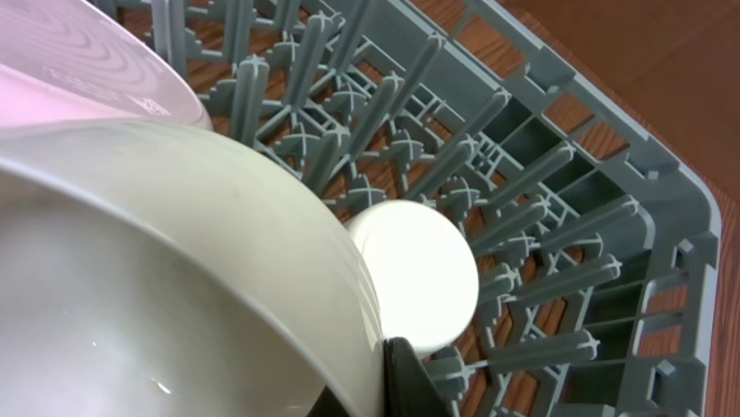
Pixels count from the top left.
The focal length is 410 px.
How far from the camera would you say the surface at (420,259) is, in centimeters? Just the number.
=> 14.9
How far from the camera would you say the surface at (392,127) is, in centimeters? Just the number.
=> 29.9
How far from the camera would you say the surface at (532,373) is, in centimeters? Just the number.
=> 27.1
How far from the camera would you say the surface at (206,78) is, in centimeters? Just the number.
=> 27.1
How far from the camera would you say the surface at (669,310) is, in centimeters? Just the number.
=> 23.6
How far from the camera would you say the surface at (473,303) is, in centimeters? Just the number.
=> 15.1
